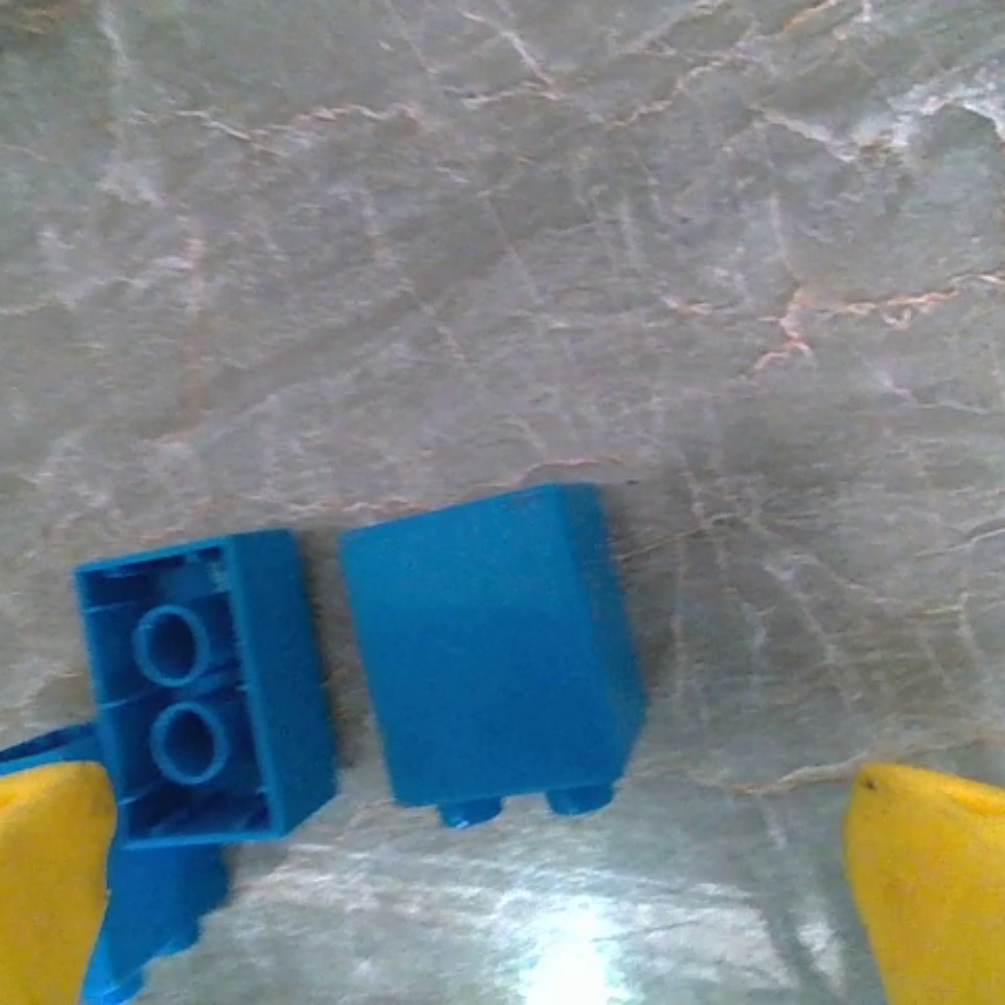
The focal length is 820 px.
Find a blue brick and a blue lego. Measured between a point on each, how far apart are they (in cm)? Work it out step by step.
Blue brick: at (164, 888), depth ≈ 14.1 cm
Blue lego: at (495, 639), depth ≈ 10.5 cm
Difference across the image ≈ 7.5 cm
Depth difference = 14.1 − 10.5 = 3.6 cm
Straight-line distance = √(difference across the image² + depth difference²) = √(7.5² + 3.6²) = 8.3 cm
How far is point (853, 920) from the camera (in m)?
0.12
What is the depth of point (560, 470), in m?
0.13
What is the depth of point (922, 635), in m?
0.12
